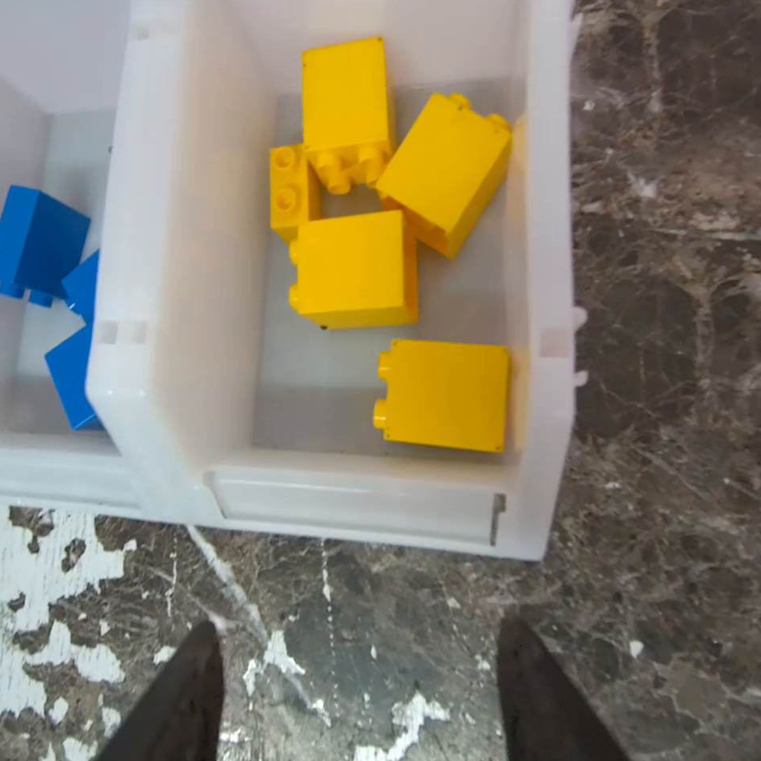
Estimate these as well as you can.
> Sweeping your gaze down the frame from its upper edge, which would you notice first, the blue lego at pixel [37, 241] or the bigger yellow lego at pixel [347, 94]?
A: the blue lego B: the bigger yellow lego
B
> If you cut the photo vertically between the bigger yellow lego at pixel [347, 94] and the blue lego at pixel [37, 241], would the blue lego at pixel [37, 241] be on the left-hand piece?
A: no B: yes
B
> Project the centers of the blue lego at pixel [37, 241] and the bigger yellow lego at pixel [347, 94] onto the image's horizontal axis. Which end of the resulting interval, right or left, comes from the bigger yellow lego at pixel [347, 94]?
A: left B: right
B
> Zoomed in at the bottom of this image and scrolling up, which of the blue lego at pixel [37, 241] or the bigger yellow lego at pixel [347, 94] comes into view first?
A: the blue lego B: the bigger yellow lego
A
